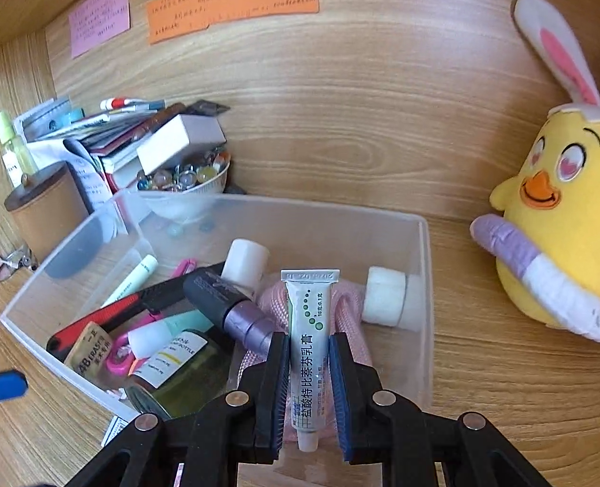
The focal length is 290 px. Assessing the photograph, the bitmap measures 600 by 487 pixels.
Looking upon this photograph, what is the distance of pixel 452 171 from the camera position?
26.8 cm

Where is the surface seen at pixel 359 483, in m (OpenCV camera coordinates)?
(0.032, 0.128, 0.117)

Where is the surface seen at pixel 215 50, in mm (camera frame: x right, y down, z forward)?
(-92, -213, 262)

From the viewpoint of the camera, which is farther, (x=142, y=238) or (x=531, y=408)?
(x=142, y=238)

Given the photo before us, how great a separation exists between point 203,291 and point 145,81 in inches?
12.28

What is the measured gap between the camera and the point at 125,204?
0.778 feet

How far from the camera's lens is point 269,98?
284mm

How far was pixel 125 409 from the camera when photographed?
0.285 ft

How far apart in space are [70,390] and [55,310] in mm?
106

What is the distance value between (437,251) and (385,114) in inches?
5.54

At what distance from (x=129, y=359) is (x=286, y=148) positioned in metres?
0.256

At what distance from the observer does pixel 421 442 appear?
53 mm

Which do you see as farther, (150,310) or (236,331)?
(150,310)

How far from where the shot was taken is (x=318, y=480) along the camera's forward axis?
12.1cm

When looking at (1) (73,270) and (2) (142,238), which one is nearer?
(1) (73,270)

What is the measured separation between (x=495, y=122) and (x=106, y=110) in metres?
0.475

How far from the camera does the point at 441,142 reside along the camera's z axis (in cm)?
25.5

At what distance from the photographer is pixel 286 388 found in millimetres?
89

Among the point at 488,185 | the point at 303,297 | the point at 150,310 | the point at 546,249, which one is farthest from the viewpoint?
the point at 488,185

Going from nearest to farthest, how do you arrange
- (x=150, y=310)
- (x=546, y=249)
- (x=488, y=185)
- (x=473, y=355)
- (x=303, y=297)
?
(x=303, y=297) → (x=546, y=249) → (x=473, y=355) → (x=150, y=310) → (x=488, y=185)

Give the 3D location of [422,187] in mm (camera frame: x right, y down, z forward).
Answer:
(129, -61, 291)

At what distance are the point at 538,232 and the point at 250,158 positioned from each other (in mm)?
297

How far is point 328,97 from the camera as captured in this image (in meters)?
0.267
